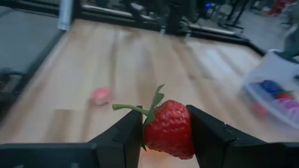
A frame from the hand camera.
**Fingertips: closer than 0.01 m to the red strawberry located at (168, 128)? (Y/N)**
N

